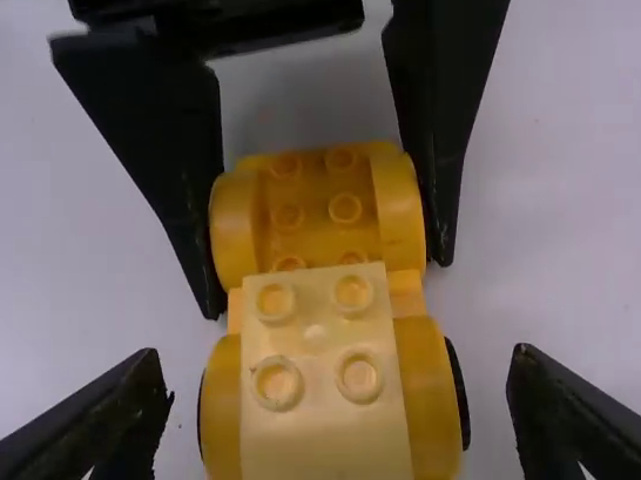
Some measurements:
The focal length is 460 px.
Right now, the pale yellow block @ (328,421) is 0.4 inches from the gripper tips.
